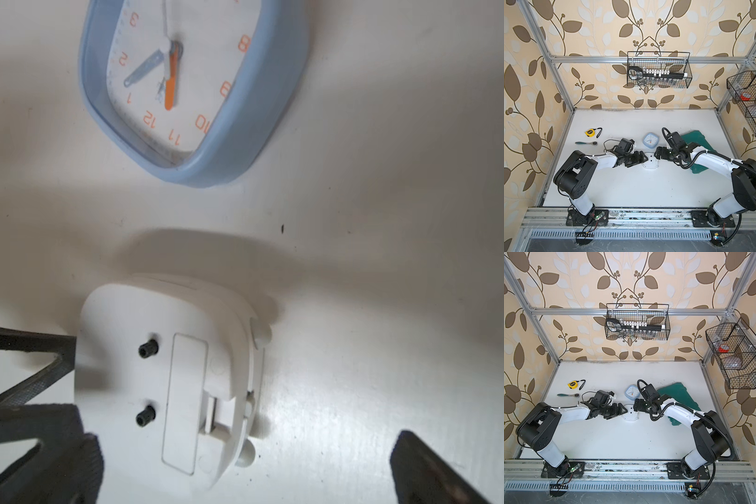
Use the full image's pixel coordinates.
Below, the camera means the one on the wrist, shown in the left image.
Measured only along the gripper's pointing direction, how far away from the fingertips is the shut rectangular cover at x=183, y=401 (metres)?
0.039 m

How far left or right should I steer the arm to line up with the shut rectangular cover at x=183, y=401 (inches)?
left: 1.0 in

